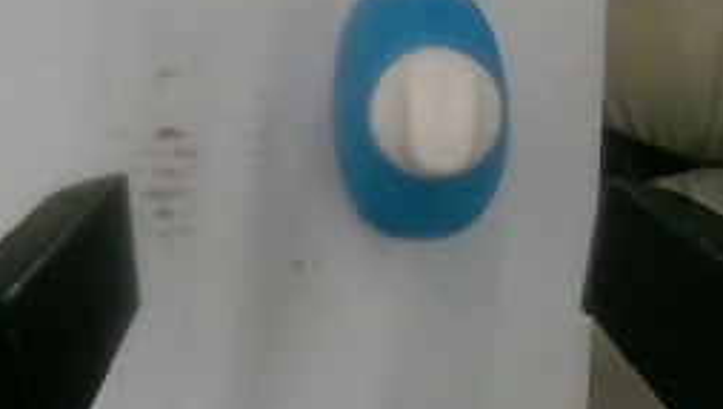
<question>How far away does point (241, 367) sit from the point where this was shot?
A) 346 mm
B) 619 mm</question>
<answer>A) 346 mm</answer>
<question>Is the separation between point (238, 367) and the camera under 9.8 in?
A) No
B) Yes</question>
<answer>A) No</answer>
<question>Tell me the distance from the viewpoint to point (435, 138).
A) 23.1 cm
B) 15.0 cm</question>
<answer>B) 15.0 cm</answer>
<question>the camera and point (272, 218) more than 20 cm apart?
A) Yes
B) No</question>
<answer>A) Yes</answer>
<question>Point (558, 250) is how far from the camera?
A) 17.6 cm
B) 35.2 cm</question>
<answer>B) 35.2 cm</answer>
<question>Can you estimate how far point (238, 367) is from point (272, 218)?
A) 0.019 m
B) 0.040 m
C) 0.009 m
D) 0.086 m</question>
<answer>D) 0.086 m</answer>
